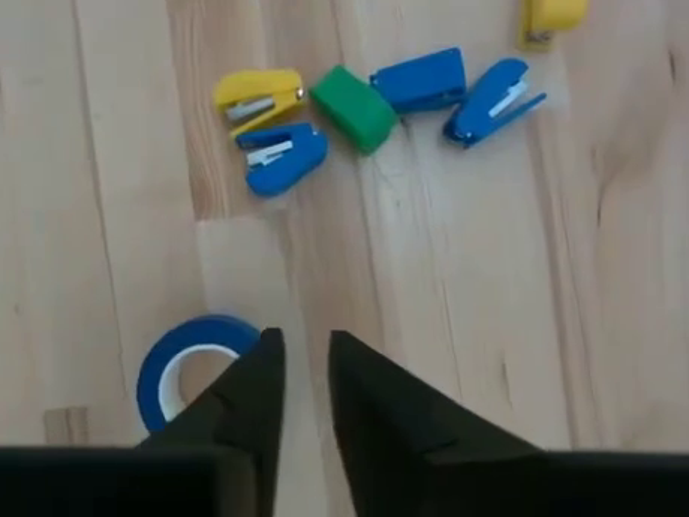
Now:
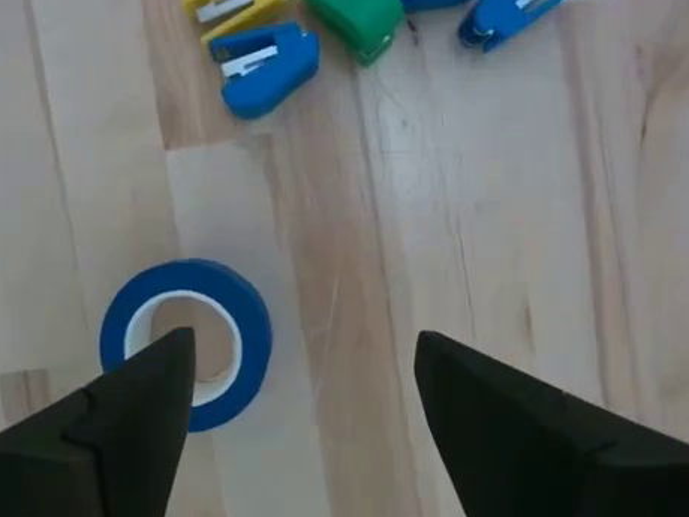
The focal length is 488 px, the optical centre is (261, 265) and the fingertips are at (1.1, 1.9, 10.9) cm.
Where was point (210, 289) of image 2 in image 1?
[233, 344]
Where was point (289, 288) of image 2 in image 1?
[300, 342]
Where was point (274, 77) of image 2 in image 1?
[290, 165]
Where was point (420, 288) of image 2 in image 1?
[411, 343]
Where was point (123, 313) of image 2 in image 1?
[158, 363]
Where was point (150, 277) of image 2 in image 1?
[182, 332]
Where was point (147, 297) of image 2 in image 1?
[179, 349]
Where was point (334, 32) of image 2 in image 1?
[340, 130]
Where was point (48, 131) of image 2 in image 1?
[96, 200]
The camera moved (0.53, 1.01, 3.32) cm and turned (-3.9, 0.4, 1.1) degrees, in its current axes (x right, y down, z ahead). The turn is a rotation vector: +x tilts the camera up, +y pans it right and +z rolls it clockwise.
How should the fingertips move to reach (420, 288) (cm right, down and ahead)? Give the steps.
Match in image 1: (411, 343)
Lens distortion: small
Without the rotation = (411, 343) rotated by (3.9, -0.4, -1.1) degrees = (407, 306)
Disparity in y = 306 - 288 = 18 px
Pixels from centre = 306 - 265 = 41 px
Depth = (focal length × move down - pixels from centre × move ahead) / disparity = (488 × 1.01 - 41 × 3.32) / 18 = (492.88 - 136.12) / 18 = 356.76 / 18 = 19.8 cm
Right of the camera = (x - centre x) × depth / focal length = (420 - 261) × 19.8 / 488 = 6.5 cm
Down from the camera = (y - centre y) × depth / focal length = (288 - 265) × 19.8 / 488 = 0.9 cm
From the fingertips = (right, down, depth) - fingertips = (6.5, 0.9, 19.8) - (1.1, 1.9, 10.9) = (5.4, -1.0, 8.9) cm
Is that point where the fingertips would close? no
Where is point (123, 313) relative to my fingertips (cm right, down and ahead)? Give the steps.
Match in image 1: (158, 363)
Lens distortion: small
Without the rotation = (158, 363) rotated by (3.9, -0.4, -1.1) degrees = (157, 331)
Disparity in x = 157 - 123 = 34 px
Pixels from centre = 157 - 261 = -104 px
Depth = (focal length × move right - pixels from centre × move ahead) / disparity = (488 × 0.53 - (-104) × 3.32) / 34 = (258.64 - (-345.28)) / 34 = 603.92 / 34 = 17.8 cm
Right of the camera = (x - centre x) × depth / focal length = (123 - 261) × 17.8 / 488 = -5.0 cm
Down from the camera = (y - centre y) × depth / focal length = (313 - 265) × 17.8 / 488 = 1.8 cm
From the fingertips = (right, down, depth) - fingertips = (-5.0, 1.8, 17.8) - (1.1, 1.9, 10.9) = (-6.1, -0.1, 6.9) cm
Is that point where the fingertips would close? no
